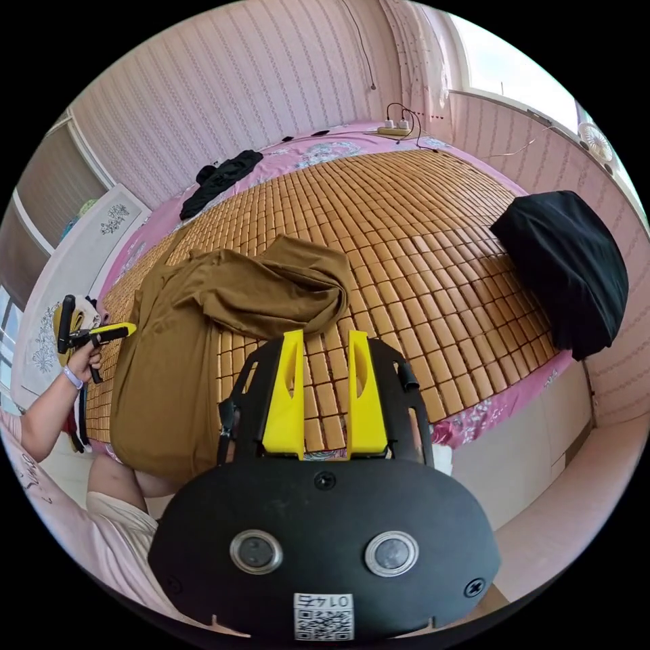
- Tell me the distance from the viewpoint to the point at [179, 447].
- 21.0 cm
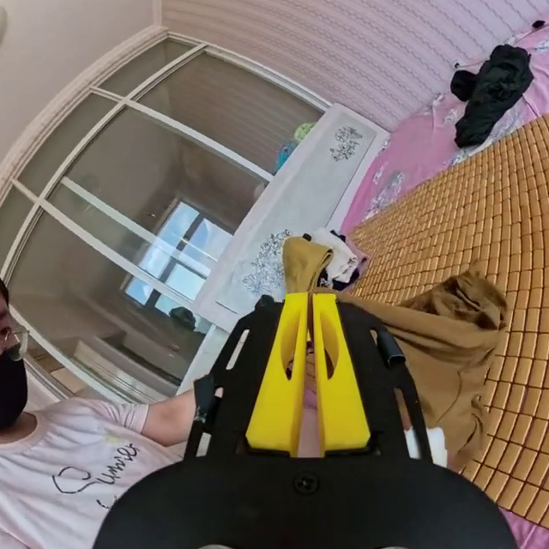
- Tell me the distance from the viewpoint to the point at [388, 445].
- 4.8 cm
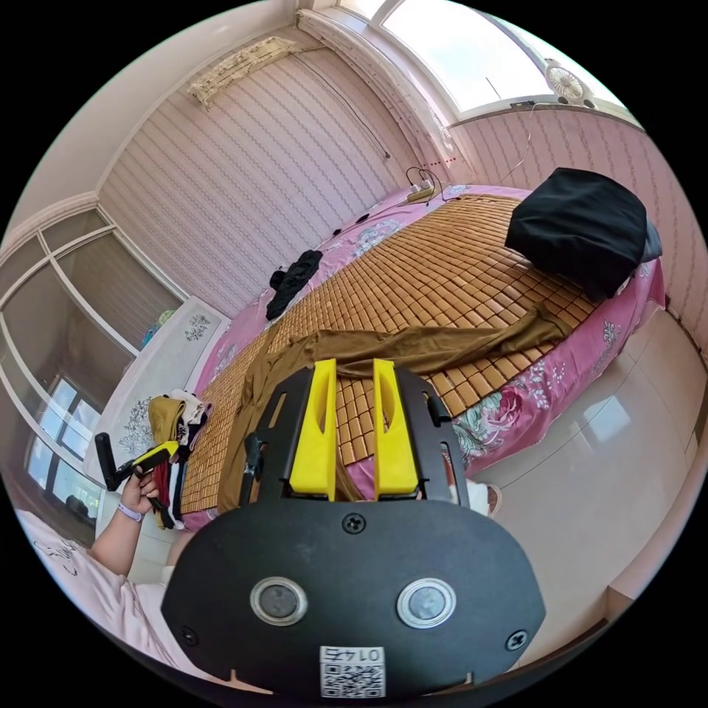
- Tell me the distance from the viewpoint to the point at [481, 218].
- 49.3 cm
